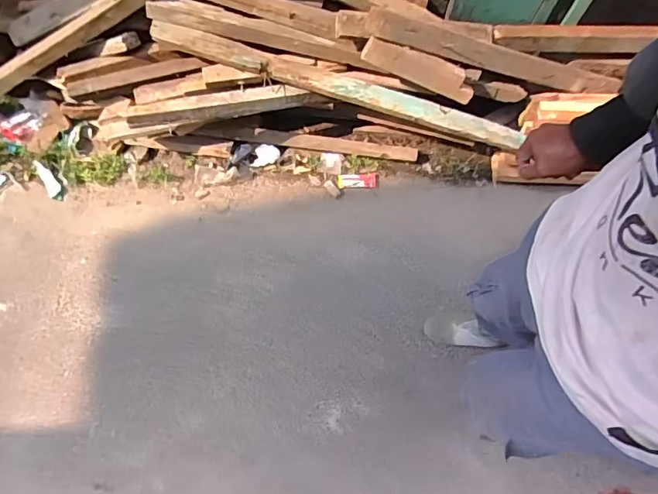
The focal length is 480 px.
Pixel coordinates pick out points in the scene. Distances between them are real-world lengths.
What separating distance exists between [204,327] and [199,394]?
189 mm

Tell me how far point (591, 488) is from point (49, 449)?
1513mm

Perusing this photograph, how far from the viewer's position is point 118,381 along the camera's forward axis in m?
1.39

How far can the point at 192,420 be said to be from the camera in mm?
1353

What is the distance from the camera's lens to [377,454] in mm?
1340

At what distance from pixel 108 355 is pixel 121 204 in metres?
0.47

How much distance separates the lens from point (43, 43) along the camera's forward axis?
1.34 m

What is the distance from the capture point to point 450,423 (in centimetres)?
136.4

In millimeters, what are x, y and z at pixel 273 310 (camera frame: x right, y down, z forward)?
(-166, 192, 1439)

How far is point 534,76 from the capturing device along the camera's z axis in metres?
1.31

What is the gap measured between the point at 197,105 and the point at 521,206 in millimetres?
974

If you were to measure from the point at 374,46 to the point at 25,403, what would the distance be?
1.35 metres

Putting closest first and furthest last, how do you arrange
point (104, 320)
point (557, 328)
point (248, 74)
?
point (557, 328) → point (248, 74) → point (104, 320)

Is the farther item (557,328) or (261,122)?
(261,122)

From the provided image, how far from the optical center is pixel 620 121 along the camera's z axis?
2.104 ft

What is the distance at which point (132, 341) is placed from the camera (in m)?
1.42

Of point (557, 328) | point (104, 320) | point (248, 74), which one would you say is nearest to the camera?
point (557, 328)

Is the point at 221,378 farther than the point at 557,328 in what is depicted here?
Yes

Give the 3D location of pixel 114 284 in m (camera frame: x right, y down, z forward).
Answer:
(-0.649, 0.113, 1.447)

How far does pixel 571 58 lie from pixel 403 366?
0.99 metres

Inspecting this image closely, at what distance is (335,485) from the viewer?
1315mm

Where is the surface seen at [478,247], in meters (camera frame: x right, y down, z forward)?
(0.452, 0.001, 1.445)

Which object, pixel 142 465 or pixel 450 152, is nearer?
pixel 142 465
